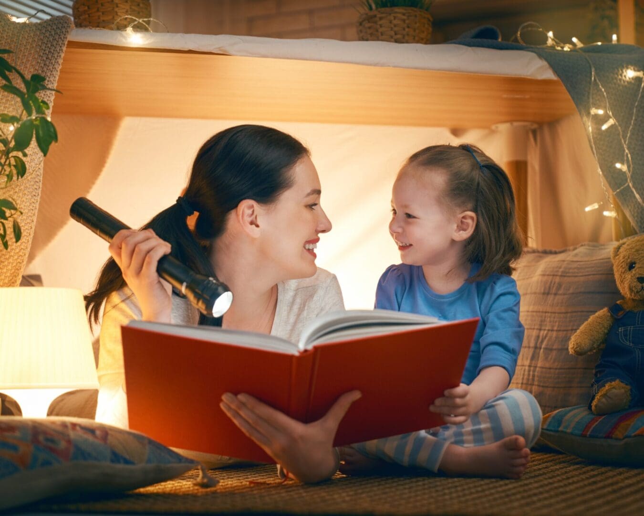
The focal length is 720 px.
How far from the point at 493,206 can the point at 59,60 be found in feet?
2.97

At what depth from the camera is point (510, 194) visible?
58.7 inches

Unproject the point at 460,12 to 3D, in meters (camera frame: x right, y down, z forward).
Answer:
(0.45, -0.80, 2.36)

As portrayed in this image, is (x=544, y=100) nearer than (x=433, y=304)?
No

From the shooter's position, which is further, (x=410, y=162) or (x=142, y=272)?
(x=410, y=162)

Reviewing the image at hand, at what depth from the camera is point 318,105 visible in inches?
73.0

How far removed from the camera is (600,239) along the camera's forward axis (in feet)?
6.29

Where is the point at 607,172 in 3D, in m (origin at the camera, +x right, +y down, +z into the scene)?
(0.62, -0.19, 1.58)

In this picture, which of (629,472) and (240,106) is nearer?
(629,472)

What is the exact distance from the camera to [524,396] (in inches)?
45.1

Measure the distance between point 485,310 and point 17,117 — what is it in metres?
0.93

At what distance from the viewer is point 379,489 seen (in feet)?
3.08

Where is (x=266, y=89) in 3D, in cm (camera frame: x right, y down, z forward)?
(-13, -40, 169)

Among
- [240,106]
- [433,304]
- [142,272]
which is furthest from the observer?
[240,106]

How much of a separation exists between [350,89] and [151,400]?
1.04 metres

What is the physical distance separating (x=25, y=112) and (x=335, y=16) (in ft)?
4.42

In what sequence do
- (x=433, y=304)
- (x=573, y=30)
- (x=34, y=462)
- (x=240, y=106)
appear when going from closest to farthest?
(x=34, y=462) → (x=433, y=304) → (x=240, y=106) → (x=573, y=30)

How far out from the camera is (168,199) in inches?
77.8

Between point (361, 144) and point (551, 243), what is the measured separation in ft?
2.01

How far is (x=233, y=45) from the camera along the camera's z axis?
1482mm

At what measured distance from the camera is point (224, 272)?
1.34 meters

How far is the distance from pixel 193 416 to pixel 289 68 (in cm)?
91

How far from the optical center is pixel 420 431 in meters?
1.09
